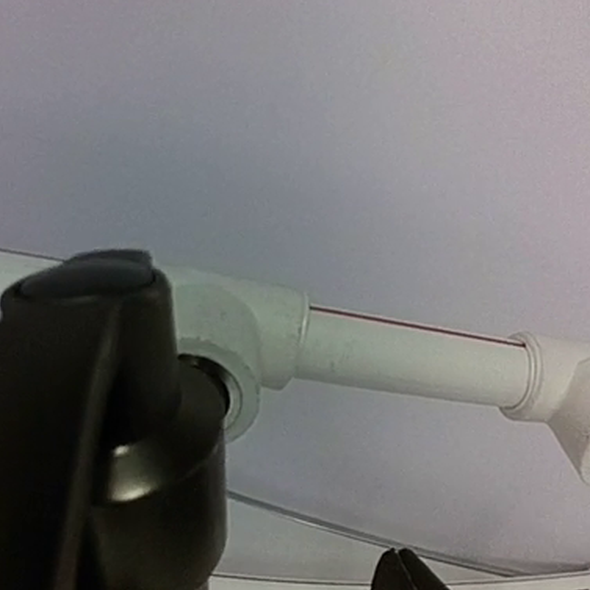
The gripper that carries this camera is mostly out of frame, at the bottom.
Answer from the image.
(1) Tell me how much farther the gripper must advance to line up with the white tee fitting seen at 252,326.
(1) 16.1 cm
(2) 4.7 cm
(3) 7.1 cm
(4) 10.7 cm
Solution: 3
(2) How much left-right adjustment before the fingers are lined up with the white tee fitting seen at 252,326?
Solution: right: 0.7 cm
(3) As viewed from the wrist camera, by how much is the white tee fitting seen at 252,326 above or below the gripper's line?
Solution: up: 1.7 cm
